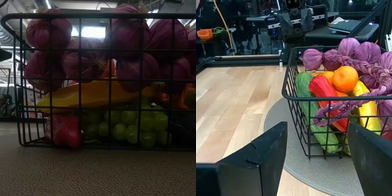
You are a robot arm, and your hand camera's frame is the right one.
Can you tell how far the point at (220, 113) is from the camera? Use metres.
0.422
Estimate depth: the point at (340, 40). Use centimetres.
88.7
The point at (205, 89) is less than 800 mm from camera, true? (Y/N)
Y
